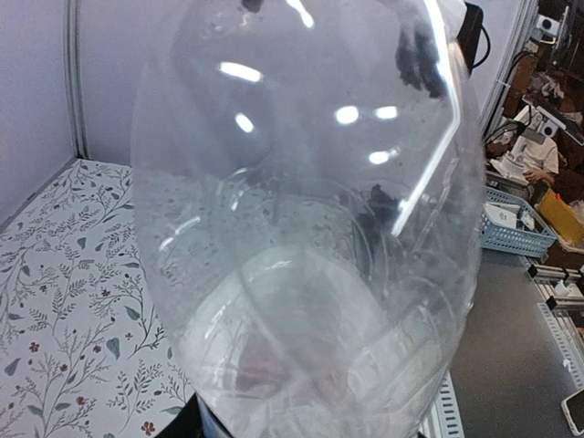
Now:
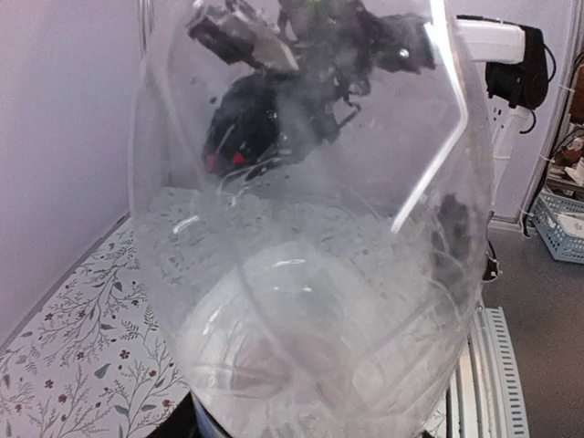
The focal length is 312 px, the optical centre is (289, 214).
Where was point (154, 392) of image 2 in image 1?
[67, 389]
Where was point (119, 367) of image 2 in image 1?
[30, 362]
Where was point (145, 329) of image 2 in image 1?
[54, 318]
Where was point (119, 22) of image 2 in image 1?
out of view
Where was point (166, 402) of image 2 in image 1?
[80, 400]
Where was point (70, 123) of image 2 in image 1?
out of view
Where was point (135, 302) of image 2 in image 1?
[43, 288]
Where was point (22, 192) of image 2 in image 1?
out of view
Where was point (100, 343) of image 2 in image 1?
[9, 335]
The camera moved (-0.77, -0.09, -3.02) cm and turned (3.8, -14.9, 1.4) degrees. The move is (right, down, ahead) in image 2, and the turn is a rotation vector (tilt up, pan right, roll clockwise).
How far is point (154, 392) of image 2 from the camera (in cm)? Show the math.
Same point in image 1: (67, 389)
Lens distortion: too large to triangulate
Depth ≈ 35.3 cm
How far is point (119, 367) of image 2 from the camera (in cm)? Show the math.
Same point in image 1: (30, 362)
Lens distortion: too large to triangulate
Depth ≈ 37.8 cm
